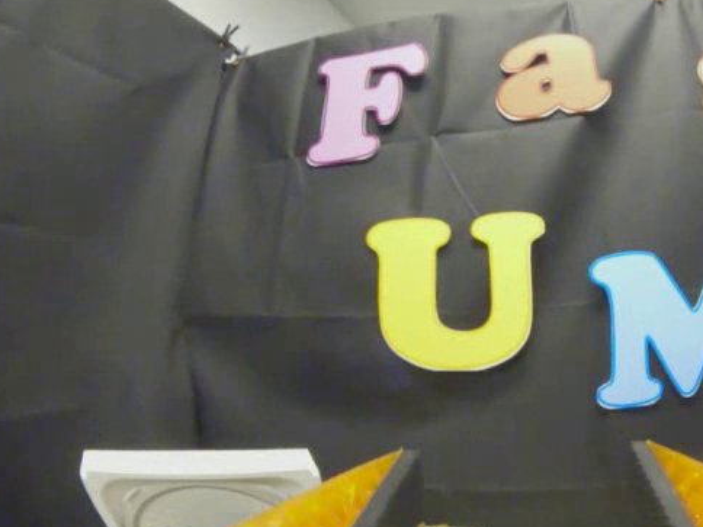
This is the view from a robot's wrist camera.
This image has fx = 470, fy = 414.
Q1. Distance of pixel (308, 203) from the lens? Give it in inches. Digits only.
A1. 41.4

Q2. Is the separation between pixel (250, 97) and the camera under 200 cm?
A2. Yes.

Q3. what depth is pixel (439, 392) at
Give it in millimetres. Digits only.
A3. 824

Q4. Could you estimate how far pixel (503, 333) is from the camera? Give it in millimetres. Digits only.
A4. 782

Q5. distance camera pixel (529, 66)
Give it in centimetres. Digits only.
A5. 89.0

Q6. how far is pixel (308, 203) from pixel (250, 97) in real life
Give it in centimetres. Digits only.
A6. 47.2

